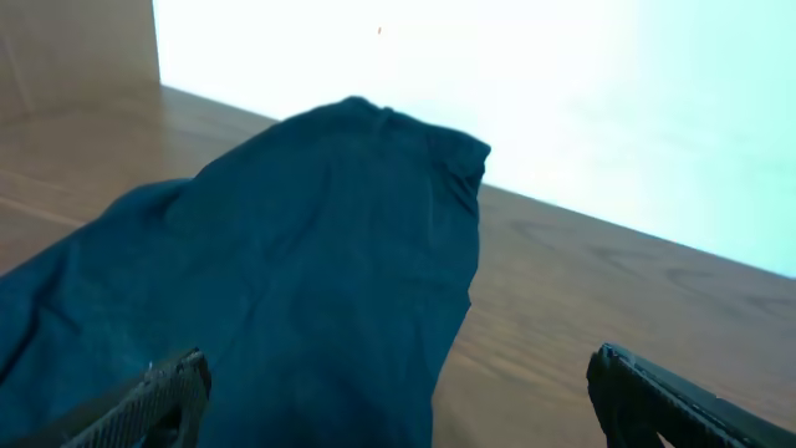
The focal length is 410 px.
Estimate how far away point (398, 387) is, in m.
0.257
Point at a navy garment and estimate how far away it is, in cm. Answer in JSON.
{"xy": [289, 261], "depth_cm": 29.7}
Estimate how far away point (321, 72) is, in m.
0.590
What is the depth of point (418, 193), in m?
0.413
